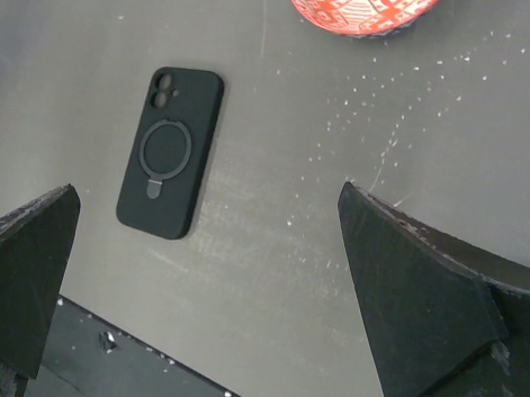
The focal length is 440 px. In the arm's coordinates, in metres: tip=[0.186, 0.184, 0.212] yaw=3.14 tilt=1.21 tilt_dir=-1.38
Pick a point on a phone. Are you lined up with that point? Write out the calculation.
Phone: pixel (178, 120)
Spot straight below the gripper: (337, 234)
Error right in the image ≈ -0.130 m
Error up in the image ≈ 0.102 m
Image right, in the arm's axes = (cos(yaw), sin(yaw)) = (cos(3.14), sin(3.14)) = (-1.000, 0.002)
Image up, in the arm's axes = (-sin(yaw), cos(yaw)) = (-0.002, -1.000)
Move = error right × image right + error up × image up = -0.130 × (-1.000, 0.002) + 0.102 × (-0.002, -1.000) = (0.130, -0.102) m
New position = tip + move = (0.186, 0.184) + (0.130, -0.102) = (0.316, 0.082) m
Length of the move = √(0.130² + (-0.102)²) = 0.165 m
Lined up (within 0.02 m)? 0.165 ≥ 0.02, so no
